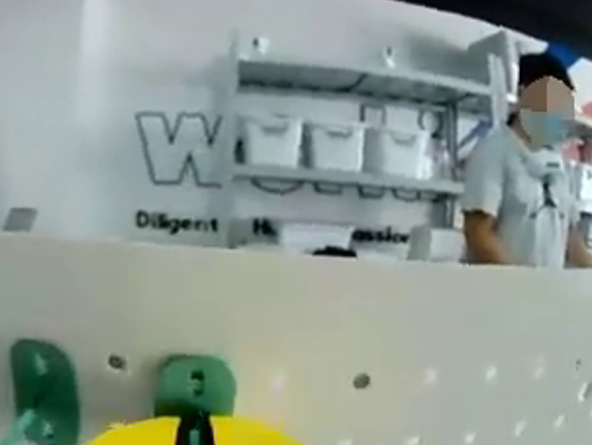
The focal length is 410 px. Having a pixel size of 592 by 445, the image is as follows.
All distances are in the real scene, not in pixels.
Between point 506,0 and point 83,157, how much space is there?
3.139 metres

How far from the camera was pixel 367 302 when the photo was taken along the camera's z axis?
0.411 feet

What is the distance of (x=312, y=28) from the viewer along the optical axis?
2556 mm

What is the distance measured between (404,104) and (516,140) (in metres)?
1.516

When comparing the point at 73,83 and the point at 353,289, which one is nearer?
the point at 353,289

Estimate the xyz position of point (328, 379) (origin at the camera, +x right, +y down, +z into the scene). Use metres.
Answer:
(0.012, 0.049, 0.126)

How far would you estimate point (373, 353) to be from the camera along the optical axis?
0.417 feet

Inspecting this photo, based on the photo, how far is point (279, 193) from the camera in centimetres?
258.4

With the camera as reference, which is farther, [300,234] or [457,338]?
[300,234]

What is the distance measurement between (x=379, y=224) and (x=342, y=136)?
862 millimetres

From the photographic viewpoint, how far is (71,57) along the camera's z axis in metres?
2.137

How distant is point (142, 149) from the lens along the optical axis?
248.5 cm

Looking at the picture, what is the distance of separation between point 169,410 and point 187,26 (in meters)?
2.775

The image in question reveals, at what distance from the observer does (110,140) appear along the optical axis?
96.36 inches

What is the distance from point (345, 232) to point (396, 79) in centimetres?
93.5

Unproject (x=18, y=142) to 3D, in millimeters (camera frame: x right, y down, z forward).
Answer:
(-1678, -513, 2110)

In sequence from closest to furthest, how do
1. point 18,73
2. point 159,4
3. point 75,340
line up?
point 75,340 → point 18,73 → point 159,4

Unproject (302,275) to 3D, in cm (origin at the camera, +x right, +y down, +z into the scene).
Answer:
(0.2, 1.5, 12.2)

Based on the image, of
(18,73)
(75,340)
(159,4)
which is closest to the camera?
(75,340)

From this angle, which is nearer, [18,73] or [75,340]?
[75,340]

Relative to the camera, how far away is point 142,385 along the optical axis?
0.387ft

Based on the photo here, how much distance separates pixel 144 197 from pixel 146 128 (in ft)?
1.462

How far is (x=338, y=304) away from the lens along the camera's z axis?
0.407ft
